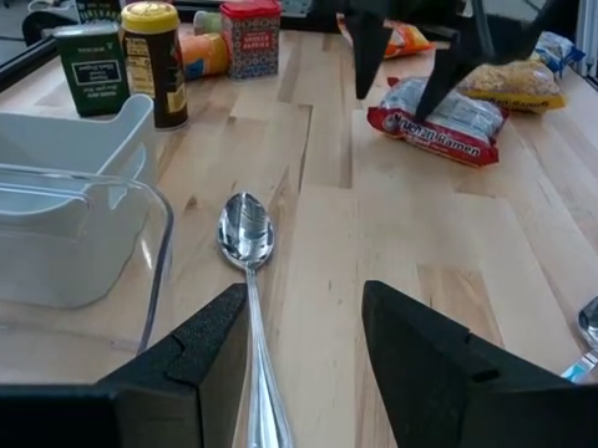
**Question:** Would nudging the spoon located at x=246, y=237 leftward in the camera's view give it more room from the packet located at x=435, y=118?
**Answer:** Yes

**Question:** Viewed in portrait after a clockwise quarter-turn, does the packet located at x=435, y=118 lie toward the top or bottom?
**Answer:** Bottom

